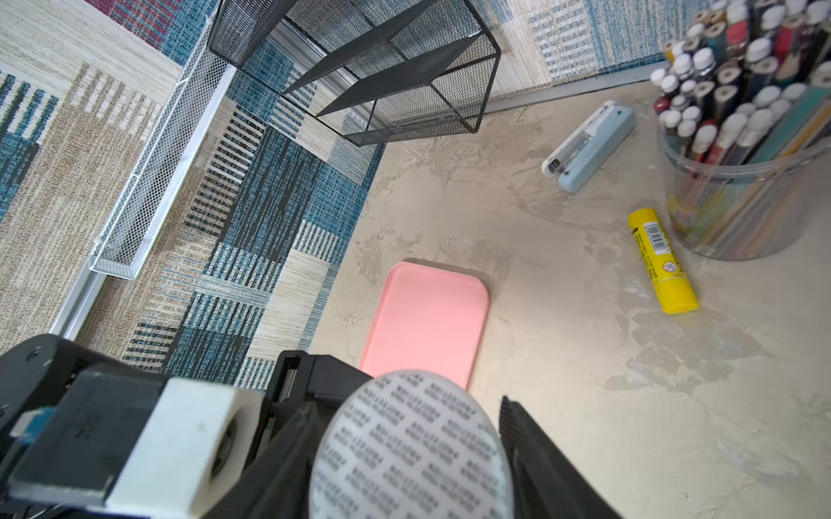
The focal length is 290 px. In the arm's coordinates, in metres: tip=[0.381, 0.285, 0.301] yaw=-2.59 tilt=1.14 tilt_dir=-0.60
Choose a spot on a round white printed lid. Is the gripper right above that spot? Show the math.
Round white printed lid: pixel (408, 454)
Where the gripper would land: (412, 423)
Offset right in the image ≈ 0.017 m
Offset up in the image ≈ -0.007 m
Image right, in the arm's axes = (cos(yaw), sin(yaw)) = (cos(-2.59), sin(-2.59)) = (-0.852, -0.524)
Image up, in the arm's axes = (-sin(yaw), cos(yaw)) = (0.524, -0.852)
Move = offset right * image right + offset up * image up = 0.017 * (-0.852, -0.524) + (-0.007) * (0.524, -0.852) = (-0.018, -0.003) m
Target = tip + move = (0.381, 0.285) + (-0.018, -0.003) = (0.363, 0.282) m
Length of the move = sqrt((-0.018)^2 + (-0.003)^2) = 0.018 m
Lined up (within 0.02 m)? 0.018 < 0.02, so yes
